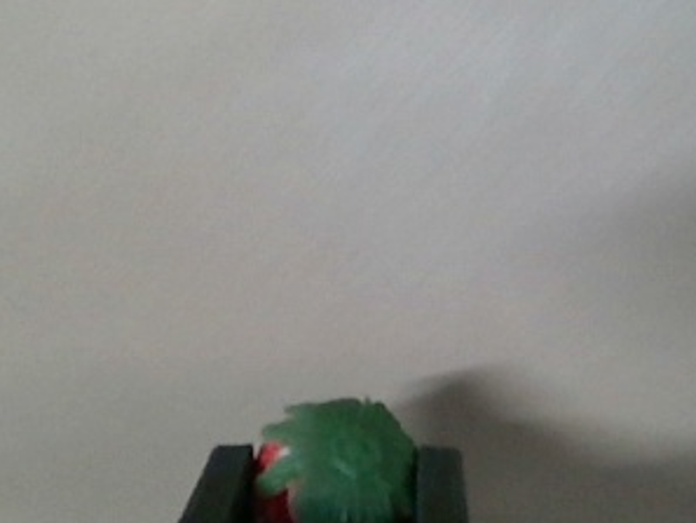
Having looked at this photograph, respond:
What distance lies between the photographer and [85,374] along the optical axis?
0.786 ft

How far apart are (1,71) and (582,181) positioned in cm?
15.4

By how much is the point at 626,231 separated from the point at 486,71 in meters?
0.042

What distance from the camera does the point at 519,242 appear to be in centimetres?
18.1

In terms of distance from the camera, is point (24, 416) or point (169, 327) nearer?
point (169, 327)

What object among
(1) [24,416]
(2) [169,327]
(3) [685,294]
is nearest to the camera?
(3) [685,294]

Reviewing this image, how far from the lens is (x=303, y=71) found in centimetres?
19.7

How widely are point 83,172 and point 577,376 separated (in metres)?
0.130

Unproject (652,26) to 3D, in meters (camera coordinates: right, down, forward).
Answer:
(0.056, -0.043, 0.162)

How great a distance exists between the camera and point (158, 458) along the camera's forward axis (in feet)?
0.764

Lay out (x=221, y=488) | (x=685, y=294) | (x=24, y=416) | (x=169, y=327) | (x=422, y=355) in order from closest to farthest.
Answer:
(x=221, y=488)
(x=685, y=294)
(x=422, y=355)
(x=169, y=327)
(x=24, y=416)

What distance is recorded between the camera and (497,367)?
18.7 cm

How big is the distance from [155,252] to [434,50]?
3.39 inches

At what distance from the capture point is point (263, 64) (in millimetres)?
201

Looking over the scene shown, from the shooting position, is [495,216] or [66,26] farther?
[66,26]

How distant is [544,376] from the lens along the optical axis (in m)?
0.183

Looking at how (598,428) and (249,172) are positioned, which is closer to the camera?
(598,428)

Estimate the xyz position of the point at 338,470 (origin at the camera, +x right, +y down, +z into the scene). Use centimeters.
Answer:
(-0.1, 3.3, 14.9)

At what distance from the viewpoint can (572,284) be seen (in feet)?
0.581

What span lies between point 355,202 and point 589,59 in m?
0.058

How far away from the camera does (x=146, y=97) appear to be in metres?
0.217

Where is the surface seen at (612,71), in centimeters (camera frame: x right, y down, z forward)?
(5.0, -3.6, 16.6)

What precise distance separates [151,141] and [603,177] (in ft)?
0.354
